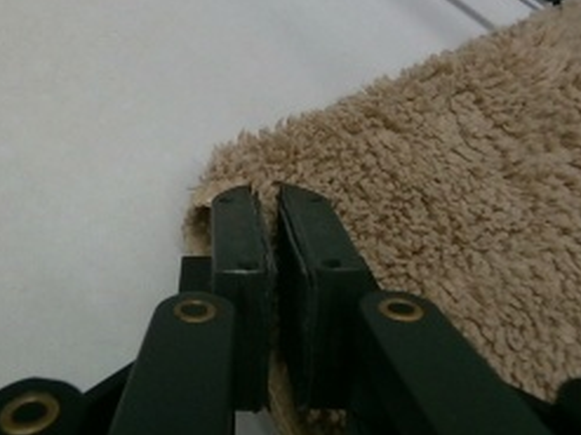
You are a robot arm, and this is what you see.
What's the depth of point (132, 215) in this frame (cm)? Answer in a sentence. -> The z-distance from the camera to point (132, 215) is 11.8 cm.
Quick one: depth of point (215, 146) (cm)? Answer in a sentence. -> Point (215, 146) sits 12.9 cm from the camera.
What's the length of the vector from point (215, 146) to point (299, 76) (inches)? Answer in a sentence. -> The distance of point (215, 146) from point (299, 76) is about 1.4 in.
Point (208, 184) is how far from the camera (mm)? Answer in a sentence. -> The estimated depth of point (208, 184) from the camera is 103 mm.
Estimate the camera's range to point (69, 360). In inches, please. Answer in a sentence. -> In camera coordinates, point (69, 360) has a depth of 4.0 in.
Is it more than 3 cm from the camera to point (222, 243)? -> Yes
